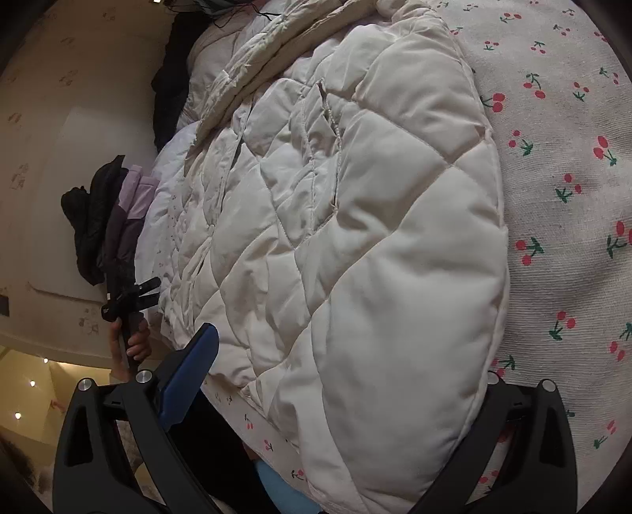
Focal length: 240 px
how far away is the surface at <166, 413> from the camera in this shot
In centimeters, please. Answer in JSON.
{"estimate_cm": 6.1}
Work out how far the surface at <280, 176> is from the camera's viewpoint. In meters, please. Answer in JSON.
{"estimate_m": 0.202}
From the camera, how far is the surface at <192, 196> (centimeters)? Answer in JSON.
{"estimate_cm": 37.8}
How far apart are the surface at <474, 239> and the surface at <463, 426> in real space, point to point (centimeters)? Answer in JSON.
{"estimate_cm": 6.1}
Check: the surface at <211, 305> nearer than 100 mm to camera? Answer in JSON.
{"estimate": false}
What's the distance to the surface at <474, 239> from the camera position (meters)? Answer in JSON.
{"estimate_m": 0.063}
